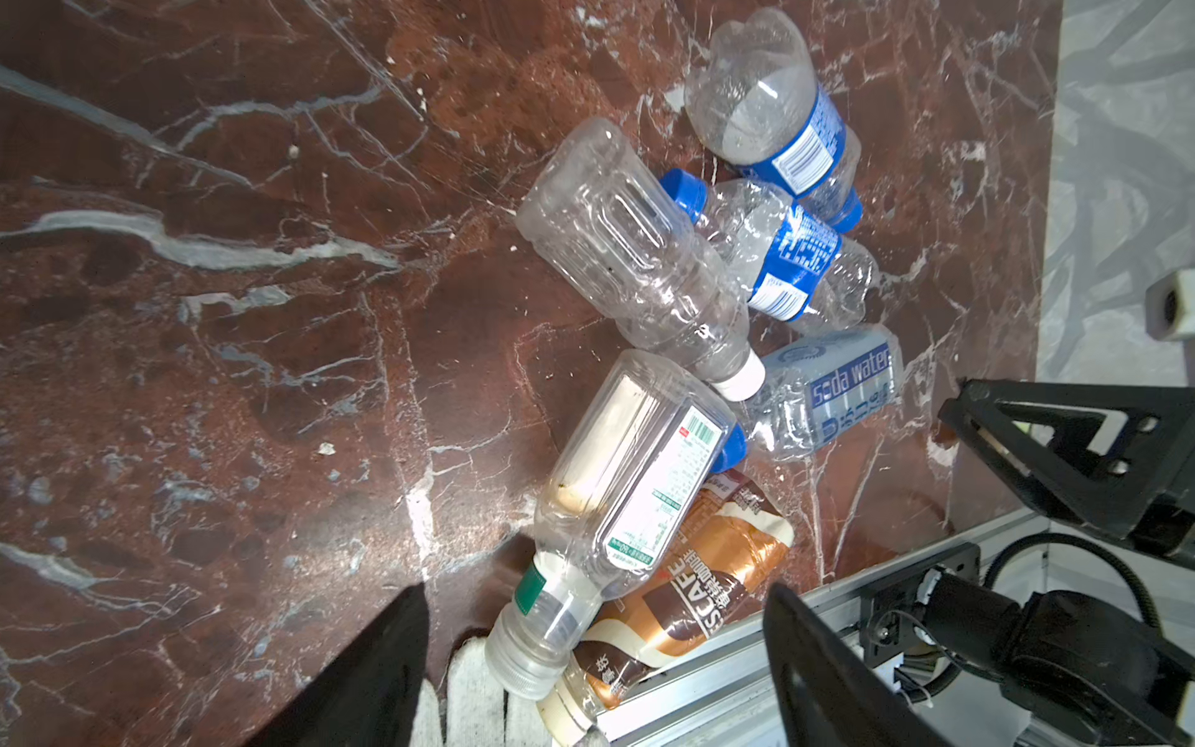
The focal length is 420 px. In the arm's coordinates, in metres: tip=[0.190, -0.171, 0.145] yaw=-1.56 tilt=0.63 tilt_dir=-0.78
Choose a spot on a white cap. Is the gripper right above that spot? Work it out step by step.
White cap: at (744, 382)
Spot straight below the gripper: (467, 467)
Offset right in the image ~ 0.148 m
Offset up in the image ~ 0.039 m
Image right, in the arm's axes = (cos(yaw), sin(yaw)) = (cos(-1.56), sin(-1.56)) = (0.011, -1.000)
Image up, in the arm's axes = (-sin(yaw), cos(yaw)) = (1.000, 0.011)
Move = offset right * image right + offset up * image up = 0.148 * (0.011, -1.000) + 0.039 * (1.000, 0.011) = (0.041, -0.148) m
Target = tip + move = (0.190, -0.171) + (0.041, -0.148) = (0.231, -0.319) m
Distance to move = sqrt(0.041**2 + (-0.148)**2) = 0.154 m
Lined up (within 0.02 m)? 0.154 >= 0.02, so no
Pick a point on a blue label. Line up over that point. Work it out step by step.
Blue label: at (806, 159)
Spot straight below the gripper: (467, 467)
Offset right in the image ~ 0.175 m
Offset up in the image ~ 0.157 m
Image right, in the arm's axes = (cos(yaw), sin(yaw)) = (cos(-1.56), sin(-1.56)) = (0.011, -1.000)
Image up, in the arm's axes = (-sin(yaw), cos(yaw)) = (1.000, 0.011)
Move = offset right * image right + offset up * image up = 0.175 * (0.011, -1.000) + 0.157 * (1.000, 0.011) = (0.159, -0.173) m
Target = tip + move = (0.190, -0.171) + (0.159, -0.173) = (0.349, -0.344) m
Distance to move = sqrt(0.159**2 + (-0.173)**2) = 0.235 m
Already lined up (within 0.02 m)? 0.235 >= 0.02, so no
